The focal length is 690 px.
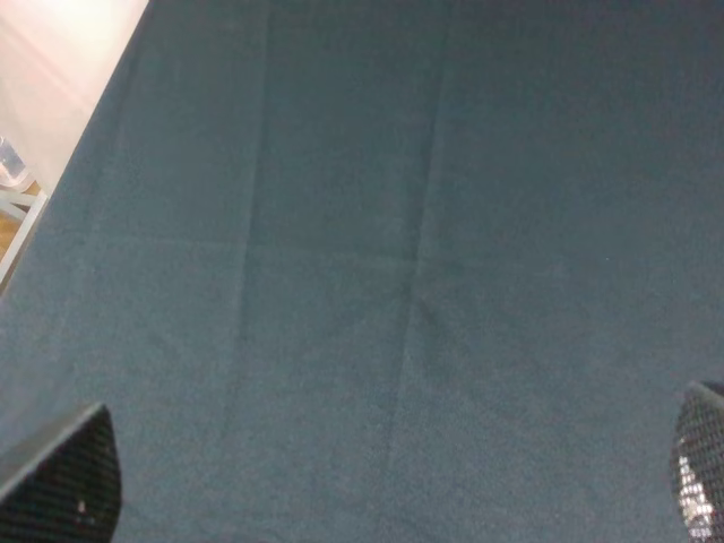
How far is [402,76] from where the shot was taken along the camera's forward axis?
473mm

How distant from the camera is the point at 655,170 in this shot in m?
0.43

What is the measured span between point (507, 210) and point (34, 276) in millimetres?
278

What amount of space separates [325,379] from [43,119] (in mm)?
670

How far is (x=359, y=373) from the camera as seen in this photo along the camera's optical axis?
1.194 feet

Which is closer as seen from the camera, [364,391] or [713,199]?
[364,391]

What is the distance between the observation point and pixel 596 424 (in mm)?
351

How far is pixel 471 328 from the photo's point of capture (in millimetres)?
378

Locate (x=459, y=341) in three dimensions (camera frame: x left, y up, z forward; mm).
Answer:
(-54, -40, 374)

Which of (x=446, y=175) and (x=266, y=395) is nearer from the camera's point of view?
(x=266, y=395)

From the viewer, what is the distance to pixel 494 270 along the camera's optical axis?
0.40m

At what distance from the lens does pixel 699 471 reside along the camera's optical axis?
0.11 metres

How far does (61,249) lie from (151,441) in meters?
0.13

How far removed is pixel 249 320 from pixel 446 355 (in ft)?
0.36

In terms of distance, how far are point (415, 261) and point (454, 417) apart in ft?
0.31

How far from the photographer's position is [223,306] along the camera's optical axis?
0.38m

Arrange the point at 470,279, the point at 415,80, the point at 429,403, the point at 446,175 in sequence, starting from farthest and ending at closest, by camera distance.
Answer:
the point at 415,80
the point at 446,175
the point at 470,279
the point at 429,403

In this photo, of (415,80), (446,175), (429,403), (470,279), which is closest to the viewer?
(429,403)

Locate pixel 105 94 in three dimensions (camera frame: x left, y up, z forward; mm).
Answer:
(169, 115, 461)

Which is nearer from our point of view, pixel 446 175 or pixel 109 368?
pixel 109 368

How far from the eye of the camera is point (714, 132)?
0.45 m

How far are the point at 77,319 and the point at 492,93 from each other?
11.70 inches

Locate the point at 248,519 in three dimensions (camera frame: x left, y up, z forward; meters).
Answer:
(0.053, -0.119, 0.327)
